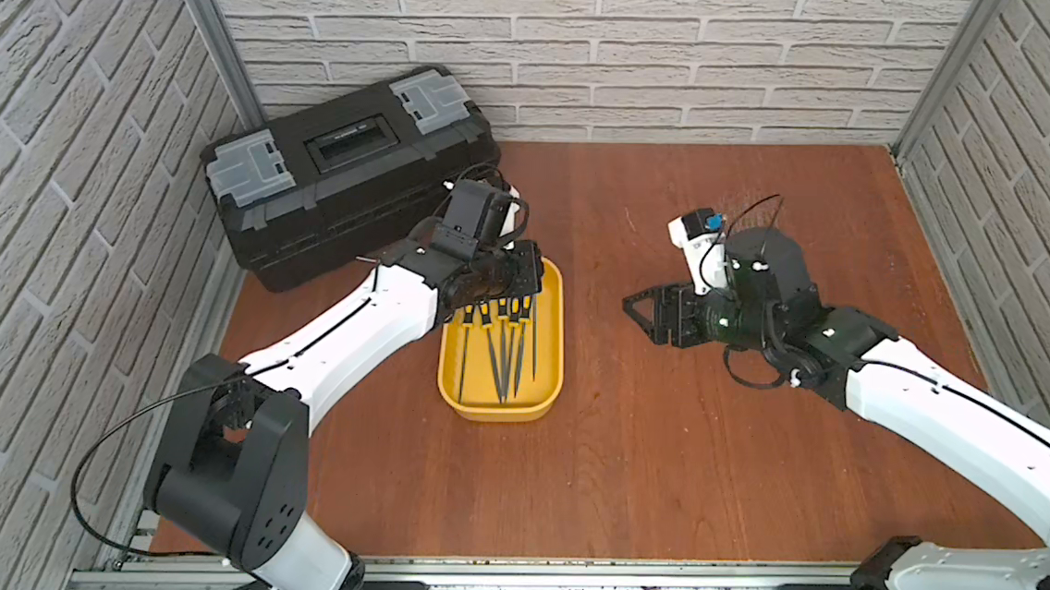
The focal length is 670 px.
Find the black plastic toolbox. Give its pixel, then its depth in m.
(296, 193), 0.933 m
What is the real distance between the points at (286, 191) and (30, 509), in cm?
44.9
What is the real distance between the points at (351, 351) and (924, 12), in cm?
101.1
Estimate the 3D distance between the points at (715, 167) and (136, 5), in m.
0.93
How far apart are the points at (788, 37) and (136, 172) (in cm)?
99.2
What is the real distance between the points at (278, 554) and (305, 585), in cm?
13.9
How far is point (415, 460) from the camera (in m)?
0.88
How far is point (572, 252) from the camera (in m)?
1.09
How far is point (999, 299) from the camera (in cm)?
101.1
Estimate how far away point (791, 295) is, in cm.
61.9
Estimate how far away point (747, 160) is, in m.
1.22
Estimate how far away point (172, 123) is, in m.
0.97
